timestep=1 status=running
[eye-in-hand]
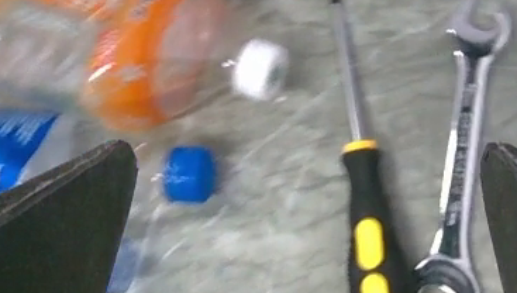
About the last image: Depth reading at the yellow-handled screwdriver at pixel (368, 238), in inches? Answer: 11.5
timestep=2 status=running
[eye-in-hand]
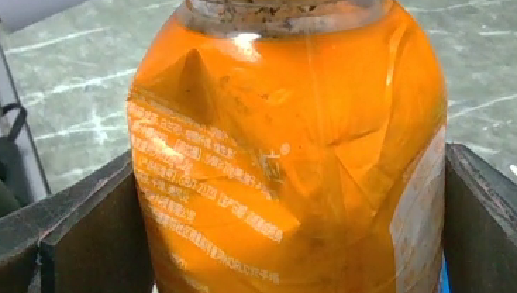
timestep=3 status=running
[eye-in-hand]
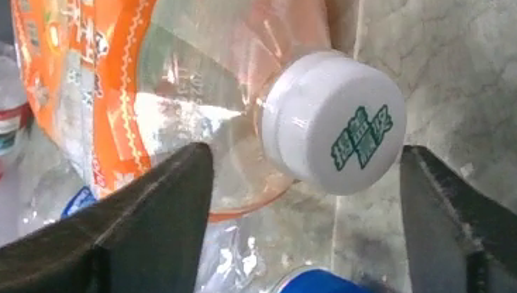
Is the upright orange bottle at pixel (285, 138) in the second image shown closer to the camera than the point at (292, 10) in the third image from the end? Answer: Yes.
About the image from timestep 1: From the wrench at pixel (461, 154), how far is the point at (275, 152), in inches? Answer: 4.0
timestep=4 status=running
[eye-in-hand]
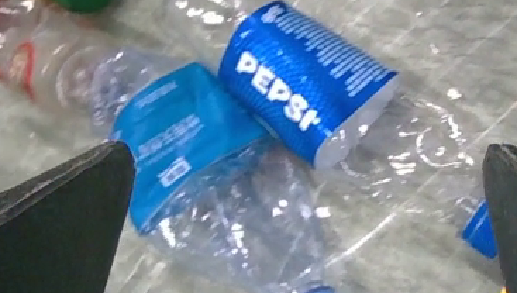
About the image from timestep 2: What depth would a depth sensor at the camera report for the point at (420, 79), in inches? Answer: 4.0
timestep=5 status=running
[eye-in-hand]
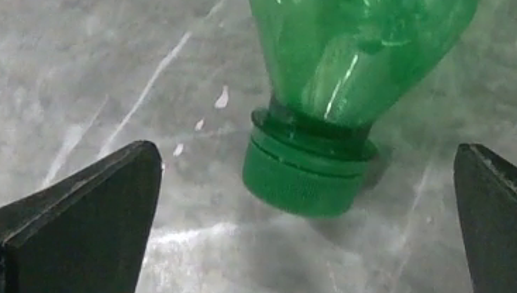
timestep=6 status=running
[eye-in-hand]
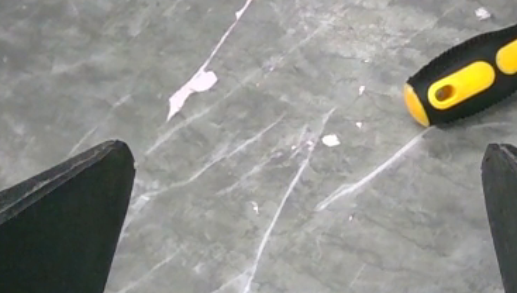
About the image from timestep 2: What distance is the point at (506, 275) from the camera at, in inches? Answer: 3.5
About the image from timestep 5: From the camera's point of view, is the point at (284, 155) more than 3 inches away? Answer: Yes.
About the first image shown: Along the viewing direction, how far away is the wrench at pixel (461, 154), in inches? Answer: 12.1
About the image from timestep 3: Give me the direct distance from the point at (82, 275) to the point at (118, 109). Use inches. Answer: 3.3
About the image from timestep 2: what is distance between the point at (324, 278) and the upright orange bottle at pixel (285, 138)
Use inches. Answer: 0.9
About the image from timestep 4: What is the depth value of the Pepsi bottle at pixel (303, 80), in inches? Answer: 11.9
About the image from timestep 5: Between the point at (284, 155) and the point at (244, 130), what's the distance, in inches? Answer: 1.6
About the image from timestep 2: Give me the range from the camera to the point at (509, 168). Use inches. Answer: 16.1
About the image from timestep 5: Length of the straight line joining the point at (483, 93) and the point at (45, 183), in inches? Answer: 5.7
